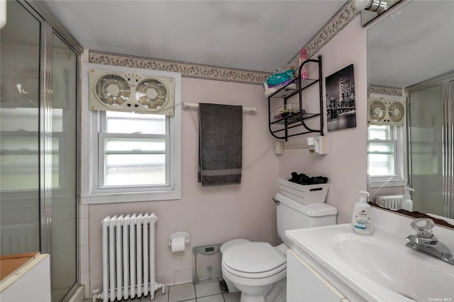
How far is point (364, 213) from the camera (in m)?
0.899
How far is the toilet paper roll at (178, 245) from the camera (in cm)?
156.2
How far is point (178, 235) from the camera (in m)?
1.638
